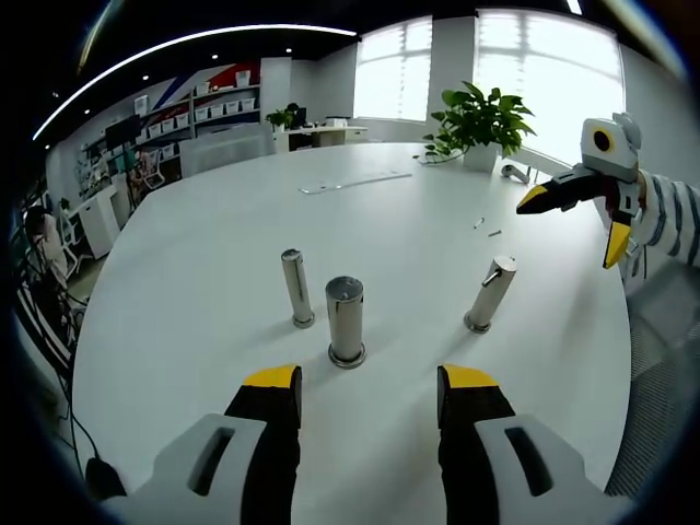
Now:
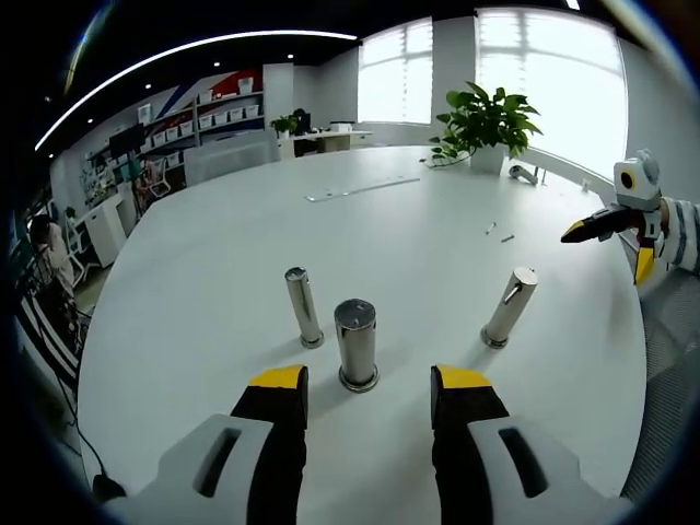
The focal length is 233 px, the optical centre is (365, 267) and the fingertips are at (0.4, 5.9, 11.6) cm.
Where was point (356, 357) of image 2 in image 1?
[345, 334]
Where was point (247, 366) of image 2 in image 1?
[241, 347]
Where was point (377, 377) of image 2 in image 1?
[365, 355]
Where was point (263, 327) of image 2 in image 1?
[257, 309]
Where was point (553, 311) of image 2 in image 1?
[536, 301]
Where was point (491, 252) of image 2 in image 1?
[478, 246]
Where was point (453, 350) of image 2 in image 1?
[437, 333]
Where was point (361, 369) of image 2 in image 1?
[349, 345]
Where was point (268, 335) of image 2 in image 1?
[262, 316]
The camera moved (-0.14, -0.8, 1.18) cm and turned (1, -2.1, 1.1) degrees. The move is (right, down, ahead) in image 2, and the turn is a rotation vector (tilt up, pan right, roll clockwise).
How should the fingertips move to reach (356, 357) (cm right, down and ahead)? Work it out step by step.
Match in image 1: (345, 334)
Lens distortion: too large to triangulate
Depth by eye ≈ 11.4 cm
Right of the camera ≈ -0.4 cm
Down from the camera ≈ 4.6 cm
Offset = (right, down, depth) - fingertips = (-0.4, 4.6, 11.4) - (0.4, 5.9, 11.6) = (-0.8, -1.3, -0.2) cm
Between the fingers? maybe
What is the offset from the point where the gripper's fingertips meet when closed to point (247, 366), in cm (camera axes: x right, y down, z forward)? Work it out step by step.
Match in image 1: (241, 347)
Lens distortion: too large to triangulate
Depth by eye ≈ 14.2 cm
Right of the camera ≈ -8.6 cm
Down from the camera ≈ 7.2 cm
Offset = (right, down, depth) - fingertips = (-8.6, 7.2, 14.2) - (0.4, 5.9, 11.6) = (-9.0, 1.3, 2.6) cm
Between the fingers? no
